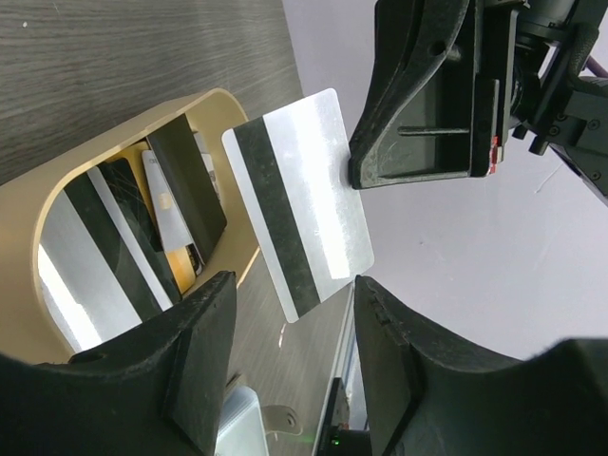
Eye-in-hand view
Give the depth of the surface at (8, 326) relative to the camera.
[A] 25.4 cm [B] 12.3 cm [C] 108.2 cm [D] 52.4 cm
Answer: B
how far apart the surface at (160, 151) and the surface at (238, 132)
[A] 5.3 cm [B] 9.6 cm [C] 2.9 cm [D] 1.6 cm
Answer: B
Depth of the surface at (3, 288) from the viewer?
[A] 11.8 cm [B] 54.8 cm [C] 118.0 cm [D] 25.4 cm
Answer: A
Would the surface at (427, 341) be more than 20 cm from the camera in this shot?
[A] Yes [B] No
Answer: B
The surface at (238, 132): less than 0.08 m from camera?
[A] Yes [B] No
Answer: B
